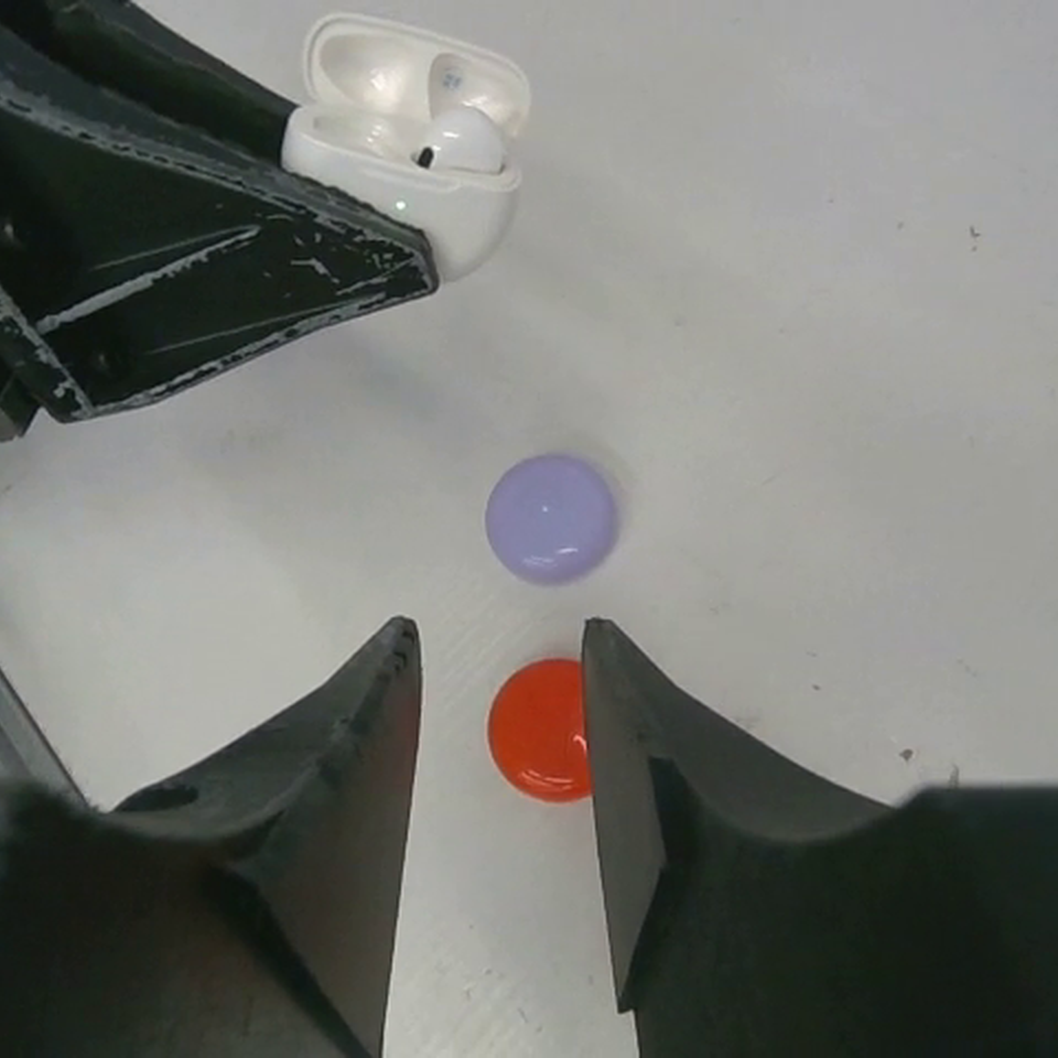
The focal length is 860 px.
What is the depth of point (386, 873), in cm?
10.8
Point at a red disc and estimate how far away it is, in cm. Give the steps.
Pixel: (538, 710)
Edges: (531, 663), (543, 799)
Apparent span = √((543 - 531)² + (799 - 663)²) = 137 px
Physical span ≈ 4.6 cm
Distance from the camera = focal length · physical span / apparent span = 860 · 4.6 / 137 = 28.9 cm
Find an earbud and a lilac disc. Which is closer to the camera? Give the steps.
Earbud: pixel (466, 142), depth ≈ 17.1 cm
Lilac disc: pixel (554, 519), depth ≈ 31.5 cm
Comparison: 17.1 < 31.5
Closer to the camera: earbud
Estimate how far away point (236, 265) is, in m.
0.17
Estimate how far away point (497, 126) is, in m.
0.18
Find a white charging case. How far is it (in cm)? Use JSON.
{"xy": [382, 78], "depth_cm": 17.6}
